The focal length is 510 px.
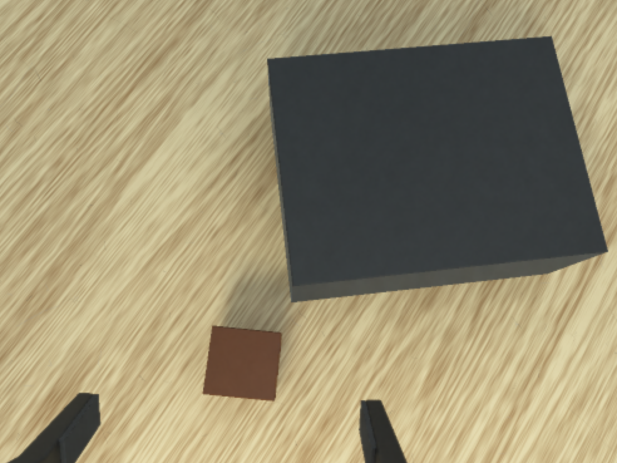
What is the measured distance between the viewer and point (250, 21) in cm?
36.1

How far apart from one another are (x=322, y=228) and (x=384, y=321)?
0.284 feet

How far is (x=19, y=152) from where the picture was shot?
32.8 cm

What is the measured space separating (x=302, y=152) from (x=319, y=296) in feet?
0.280

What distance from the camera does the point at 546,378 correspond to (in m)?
0.305

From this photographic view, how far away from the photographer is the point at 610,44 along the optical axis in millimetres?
369

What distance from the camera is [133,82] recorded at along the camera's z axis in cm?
34.5

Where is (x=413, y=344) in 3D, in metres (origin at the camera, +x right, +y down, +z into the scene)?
(0.063, 0.068, 0.307)

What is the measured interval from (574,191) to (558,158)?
19 millimetres

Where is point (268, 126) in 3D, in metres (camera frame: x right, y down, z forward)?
(-0.026, -0.070, 0.341)

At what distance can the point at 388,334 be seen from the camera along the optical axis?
30.8cm

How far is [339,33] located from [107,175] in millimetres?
185

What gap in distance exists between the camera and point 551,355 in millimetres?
309

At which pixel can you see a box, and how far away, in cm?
(428,167), 26.8 cm

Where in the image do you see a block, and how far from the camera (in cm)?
(242, 363), 26.0 cm

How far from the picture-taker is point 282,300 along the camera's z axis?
1.020 ft
